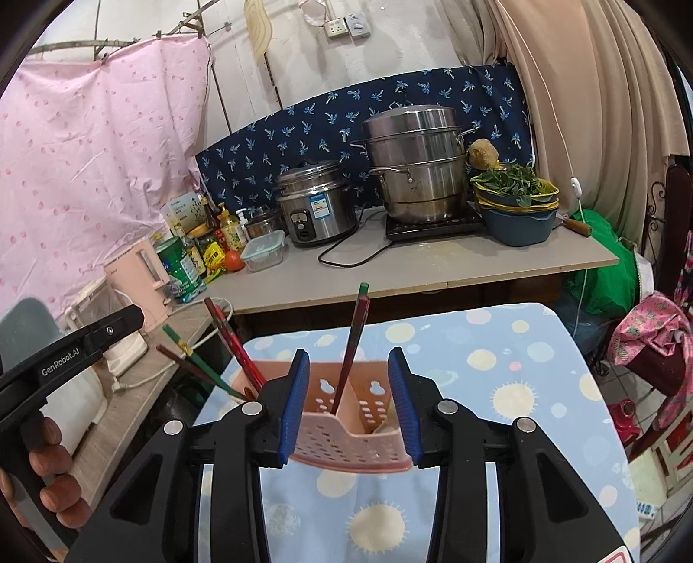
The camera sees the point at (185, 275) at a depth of 764 mm.
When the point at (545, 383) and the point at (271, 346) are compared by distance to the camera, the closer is the point at (545, 383).
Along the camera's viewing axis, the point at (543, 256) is 514 mm out.
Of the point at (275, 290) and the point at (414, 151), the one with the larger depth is the point at (275, 290).
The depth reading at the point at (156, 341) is 570 mm.
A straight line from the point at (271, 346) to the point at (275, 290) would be 183 mm long.
